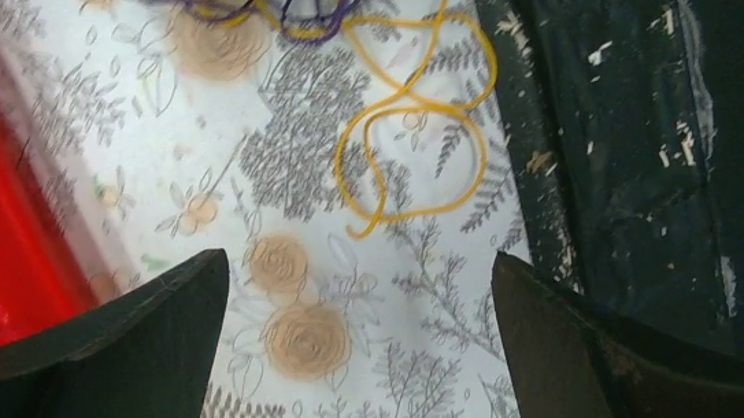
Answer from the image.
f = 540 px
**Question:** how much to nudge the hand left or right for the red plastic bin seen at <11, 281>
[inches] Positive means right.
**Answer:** -5.3

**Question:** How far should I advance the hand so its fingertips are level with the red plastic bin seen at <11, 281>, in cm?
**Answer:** 2.4

